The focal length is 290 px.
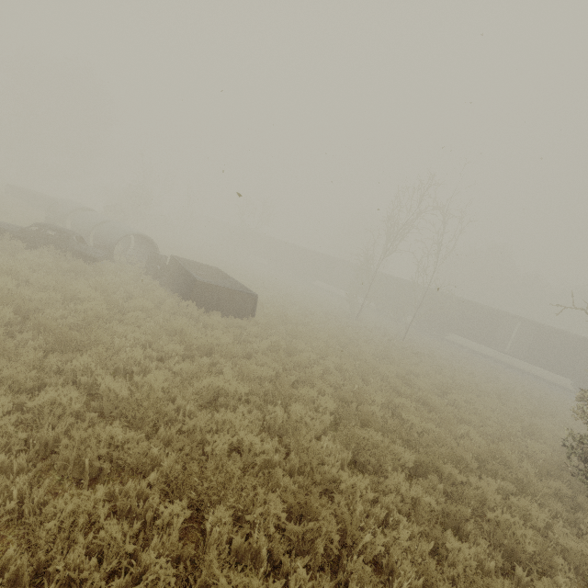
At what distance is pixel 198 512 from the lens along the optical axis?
3.95 metres

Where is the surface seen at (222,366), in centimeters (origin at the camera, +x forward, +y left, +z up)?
(780, 189, -191)

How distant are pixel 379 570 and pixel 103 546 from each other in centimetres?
352

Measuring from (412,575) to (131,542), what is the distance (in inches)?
129

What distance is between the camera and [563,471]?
8.84 meters

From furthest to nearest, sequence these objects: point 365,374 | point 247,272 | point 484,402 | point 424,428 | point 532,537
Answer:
point 247,272
point 484,402
point 365,374
point 424,428
point 532,537

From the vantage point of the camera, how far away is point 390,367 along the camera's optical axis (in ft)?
41.7

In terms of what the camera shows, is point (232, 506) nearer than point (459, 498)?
Yes

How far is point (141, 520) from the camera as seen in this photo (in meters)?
3.20

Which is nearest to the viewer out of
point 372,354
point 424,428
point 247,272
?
point 424,428

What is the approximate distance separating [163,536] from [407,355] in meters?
16.7

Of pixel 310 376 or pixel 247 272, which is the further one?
pixel 247 272

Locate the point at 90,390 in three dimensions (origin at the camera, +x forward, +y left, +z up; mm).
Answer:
(5441, 3766, -1794)

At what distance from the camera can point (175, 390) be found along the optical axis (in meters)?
5.82

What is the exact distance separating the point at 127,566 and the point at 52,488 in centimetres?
153

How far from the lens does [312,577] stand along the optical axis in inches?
143

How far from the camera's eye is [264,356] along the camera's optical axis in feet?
30.7

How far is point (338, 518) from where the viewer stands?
13.8 ft

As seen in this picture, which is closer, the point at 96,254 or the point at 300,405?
the point at 300,405

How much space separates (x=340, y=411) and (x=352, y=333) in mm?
10538

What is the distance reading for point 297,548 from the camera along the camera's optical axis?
3854 millimetres
